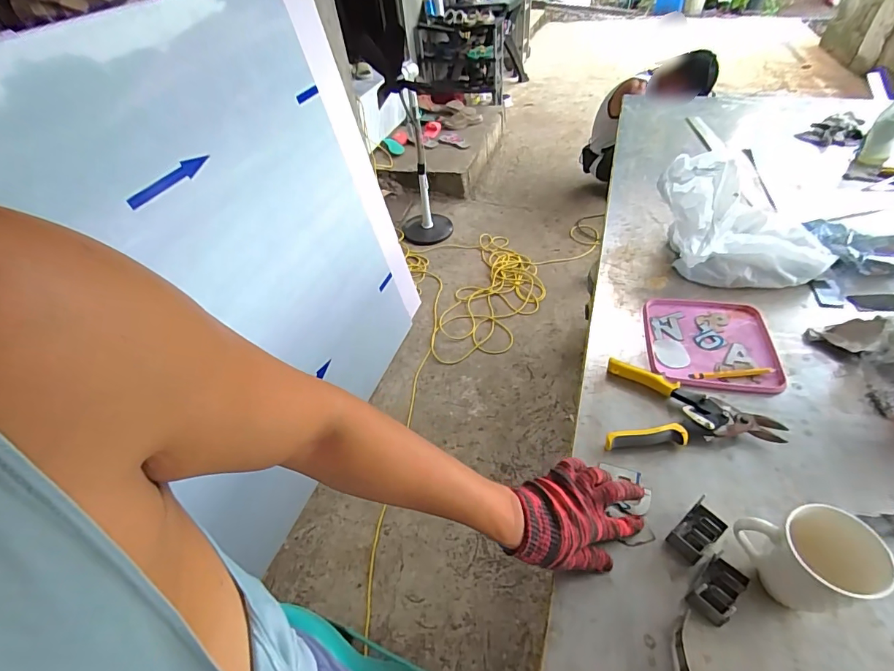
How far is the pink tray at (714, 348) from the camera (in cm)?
72.2
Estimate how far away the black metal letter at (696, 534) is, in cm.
50.4
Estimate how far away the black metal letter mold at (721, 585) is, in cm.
46.3
